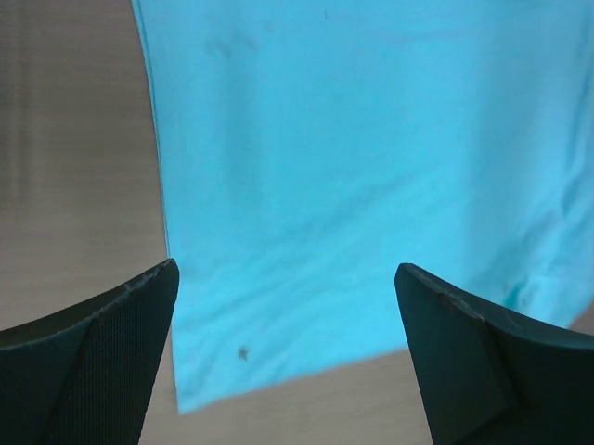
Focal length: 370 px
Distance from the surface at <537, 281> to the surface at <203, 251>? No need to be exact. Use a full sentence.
The segment joining the surface at <203, 251> and the surface at <537, 281> has a length of 17 inches.
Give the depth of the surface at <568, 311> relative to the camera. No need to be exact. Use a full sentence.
The surface at <568, 311> has a depth from the camera of 19 inches.
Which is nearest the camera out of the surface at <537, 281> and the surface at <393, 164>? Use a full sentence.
Between the surface at <537, 281> and the surface at <393, 164>, the one more in the foreground is the surface at <393, 164>.
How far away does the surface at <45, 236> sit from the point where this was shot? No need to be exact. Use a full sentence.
The distance from the camera to the surface at <45, 236> is 11 inches.
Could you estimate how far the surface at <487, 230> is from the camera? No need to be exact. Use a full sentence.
Measured from the camera, the surface at <487, 230> is 17 inches away.
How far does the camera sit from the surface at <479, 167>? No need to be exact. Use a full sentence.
From the lens, the surface at <479, 167> is about 16 inches away.
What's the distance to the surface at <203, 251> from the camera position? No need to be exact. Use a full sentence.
The estimated depth of the surface at <203, 251> from the camera is 13 inches.
